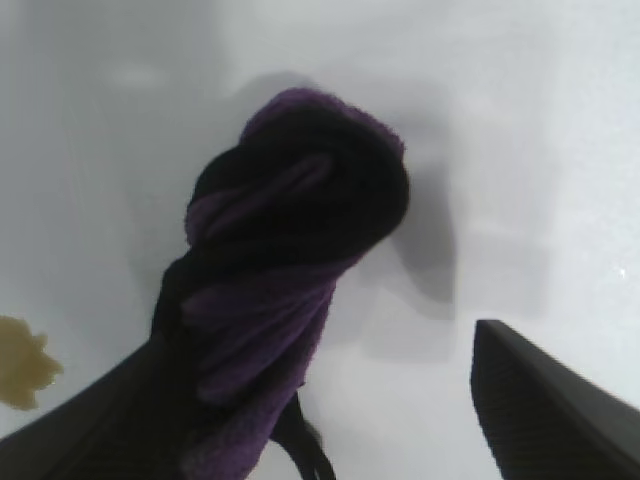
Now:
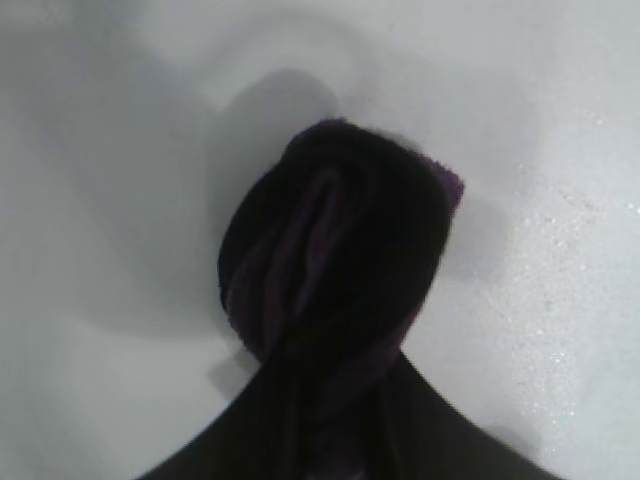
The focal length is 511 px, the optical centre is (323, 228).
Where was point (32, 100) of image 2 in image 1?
out of view
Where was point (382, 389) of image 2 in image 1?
on the gripper
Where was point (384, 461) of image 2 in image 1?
on the gripper
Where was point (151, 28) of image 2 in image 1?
out of view
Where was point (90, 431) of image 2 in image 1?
out of view
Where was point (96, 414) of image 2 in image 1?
out of view
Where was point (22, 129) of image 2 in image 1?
out of view
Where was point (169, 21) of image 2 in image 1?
out of view
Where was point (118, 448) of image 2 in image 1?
out of view
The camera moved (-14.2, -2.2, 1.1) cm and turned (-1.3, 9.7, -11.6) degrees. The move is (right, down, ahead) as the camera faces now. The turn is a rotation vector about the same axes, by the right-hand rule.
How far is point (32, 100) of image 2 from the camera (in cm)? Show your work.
Match in image 1: out of view, so can't triangulate
Depth ≈ 13.4 cm
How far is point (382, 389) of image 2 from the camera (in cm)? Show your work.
Match in image 1: it moves with the camera, so can't triangulate
Depth ≈ 8.8 cm
